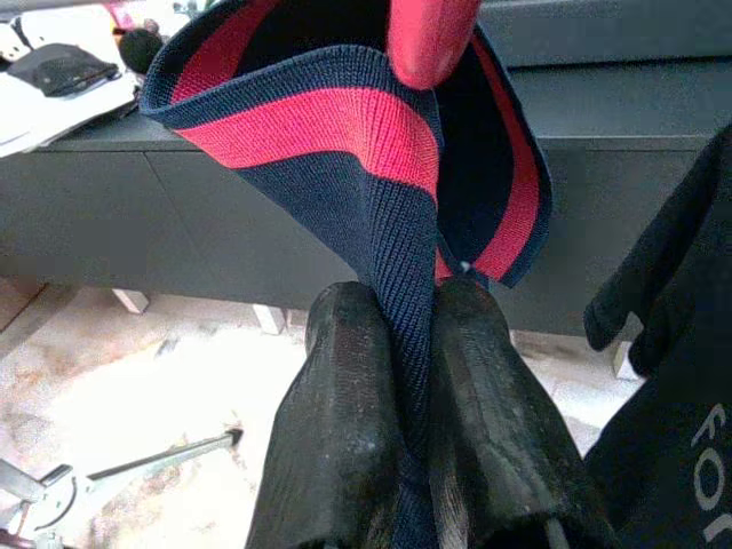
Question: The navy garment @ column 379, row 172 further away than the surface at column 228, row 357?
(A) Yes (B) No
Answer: B

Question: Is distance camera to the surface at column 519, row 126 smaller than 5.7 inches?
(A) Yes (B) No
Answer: A

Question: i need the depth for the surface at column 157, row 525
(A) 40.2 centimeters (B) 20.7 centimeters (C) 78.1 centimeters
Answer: C

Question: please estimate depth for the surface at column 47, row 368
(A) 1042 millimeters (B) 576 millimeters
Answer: A

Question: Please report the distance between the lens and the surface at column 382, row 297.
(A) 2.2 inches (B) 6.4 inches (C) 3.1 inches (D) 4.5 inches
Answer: C

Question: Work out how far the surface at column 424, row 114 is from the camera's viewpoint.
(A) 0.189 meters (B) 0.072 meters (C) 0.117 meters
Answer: B

